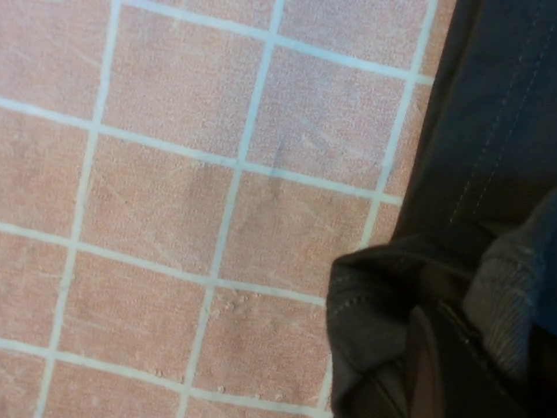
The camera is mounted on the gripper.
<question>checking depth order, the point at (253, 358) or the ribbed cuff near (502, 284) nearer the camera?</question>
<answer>The ribbed cuff near (502, 284).</answer>
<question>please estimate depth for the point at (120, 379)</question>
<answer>0.18 metres.</answer>
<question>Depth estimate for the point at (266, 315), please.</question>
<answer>0.18 metres.</answer>
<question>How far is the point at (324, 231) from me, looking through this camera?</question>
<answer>0.18 metres.</answer>
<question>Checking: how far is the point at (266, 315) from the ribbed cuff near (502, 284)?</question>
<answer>0.09 metres.</answer>
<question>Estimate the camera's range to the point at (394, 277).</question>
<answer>0.16 metres.</answer>
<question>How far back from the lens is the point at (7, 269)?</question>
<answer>0.17 metres.</answer>
